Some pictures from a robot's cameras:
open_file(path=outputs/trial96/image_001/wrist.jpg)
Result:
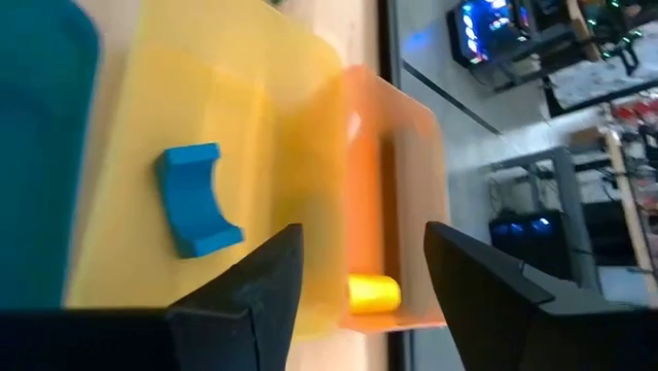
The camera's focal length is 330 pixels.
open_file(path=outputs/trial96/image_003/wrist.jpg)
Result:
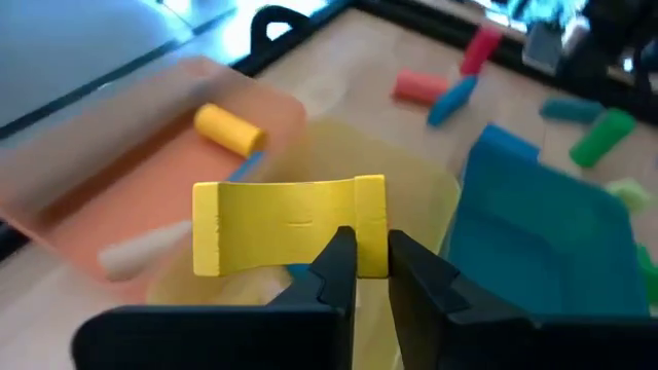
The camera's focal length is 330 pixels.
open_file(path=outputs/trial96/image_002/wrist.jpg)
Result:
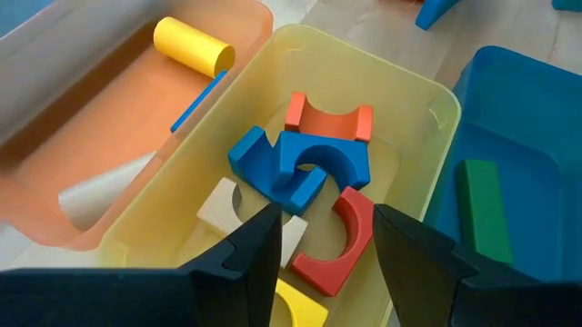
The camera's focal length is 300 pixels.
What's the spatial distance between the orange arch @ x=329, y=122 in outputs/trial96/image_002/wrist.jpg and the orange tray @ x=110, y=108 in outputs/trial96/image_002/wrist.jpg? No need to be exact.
17 centimetres

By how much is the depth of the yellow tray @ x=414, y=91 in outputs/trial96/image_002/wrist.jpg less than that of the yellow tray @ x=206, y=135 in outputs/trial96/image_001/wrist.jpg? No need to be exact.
4 centimetres

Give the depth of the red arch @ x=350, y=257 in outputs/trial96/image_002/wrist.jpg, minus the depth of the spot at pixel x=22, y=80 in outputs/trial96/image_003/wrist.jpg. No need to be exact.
-131 centimetres

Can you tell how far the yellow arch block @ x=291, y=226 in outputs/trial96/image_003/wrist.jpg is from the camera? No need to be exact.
11 centimetres

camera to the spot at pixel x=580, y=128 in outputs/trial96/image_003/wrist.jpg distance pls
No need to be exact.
43 centimetres

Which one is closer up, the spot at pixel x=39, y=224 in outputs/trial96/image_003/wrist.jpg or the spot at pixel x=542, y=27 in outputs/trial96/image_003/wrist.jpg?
The spot at pixel x=39, y=224 in outputs/trial96/image_003/wrist.jpg

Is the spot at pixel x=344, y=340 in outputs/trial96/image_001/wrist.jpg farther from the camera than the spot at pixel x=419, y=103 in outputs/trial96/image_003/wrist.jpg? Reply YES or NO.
NO

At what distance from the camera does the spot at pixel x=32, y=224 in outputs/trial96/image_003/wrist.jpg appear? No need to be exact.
23 centimetres

